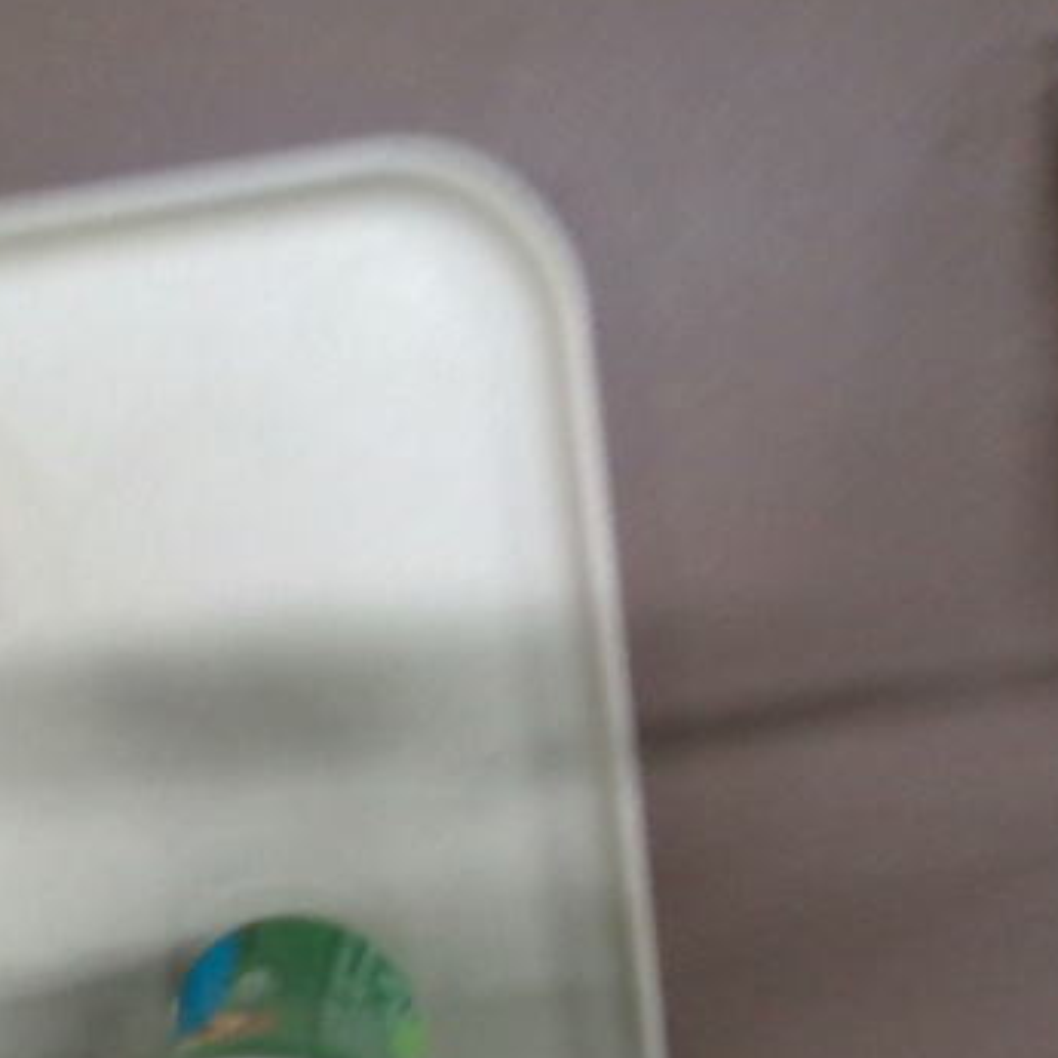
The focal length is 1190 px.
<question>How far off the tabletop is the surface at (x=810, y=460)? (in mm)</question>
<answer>0</answer>
